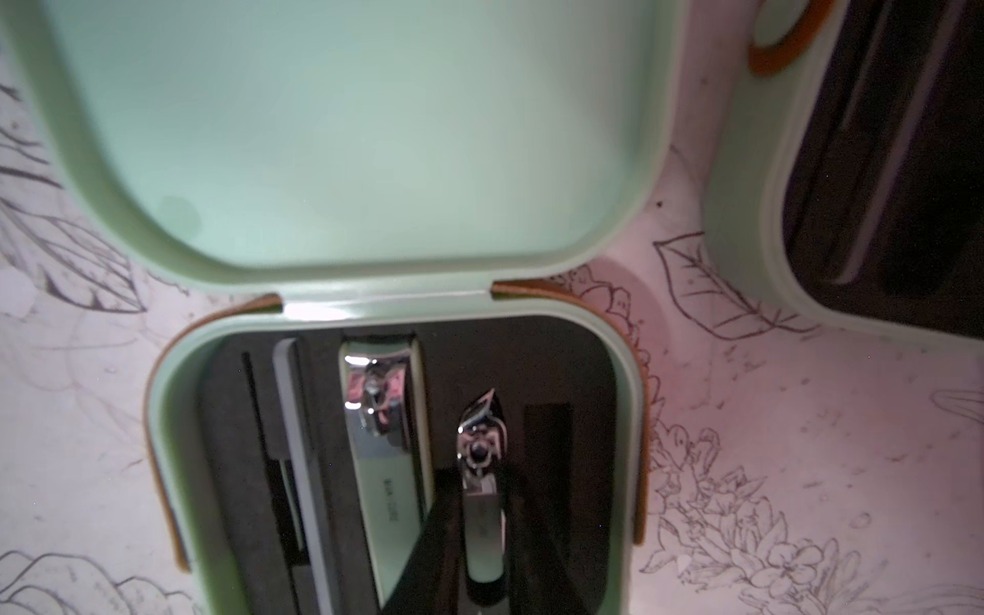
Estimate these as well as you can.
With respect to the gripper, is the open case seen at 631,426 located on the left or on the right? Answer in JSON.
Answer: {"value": "right"}
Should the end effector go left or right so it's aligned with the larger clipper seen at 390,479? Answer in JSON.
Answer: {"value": "left"}
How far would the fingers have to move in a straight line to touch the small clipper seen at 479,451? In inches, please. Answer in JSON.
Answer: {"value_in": 0.7}
